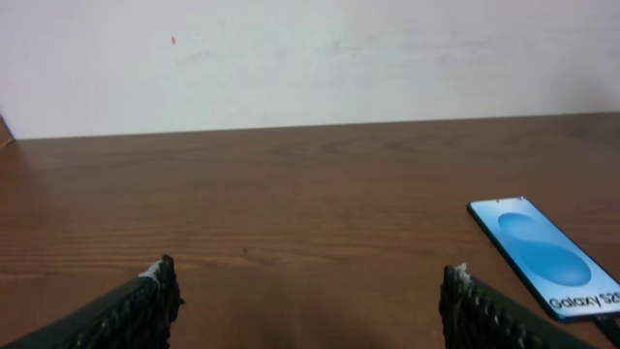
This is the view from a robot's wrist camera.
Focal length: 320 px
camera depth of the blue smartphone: 28 cm
